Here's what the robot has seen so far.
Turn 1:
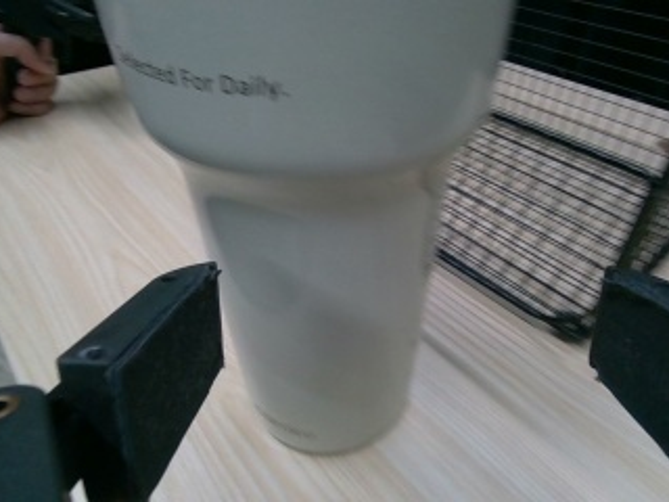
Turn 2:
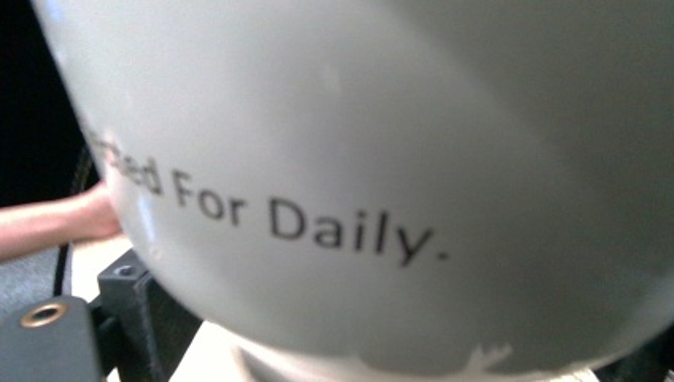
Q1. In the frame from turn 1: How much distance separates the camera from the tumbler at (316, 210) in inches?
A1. 4.5 inches.

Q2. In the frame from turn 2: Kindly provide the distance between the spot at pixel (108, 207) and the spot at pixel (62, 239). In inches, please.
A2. 2.6 inches.

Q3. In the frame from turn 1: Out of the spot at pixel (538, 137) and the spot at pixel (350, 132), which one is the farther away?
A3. The spot at pixel (538, 137).

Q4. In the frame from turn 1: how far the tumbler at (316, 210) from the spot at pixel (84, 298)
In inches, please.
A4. 8.3 inches.

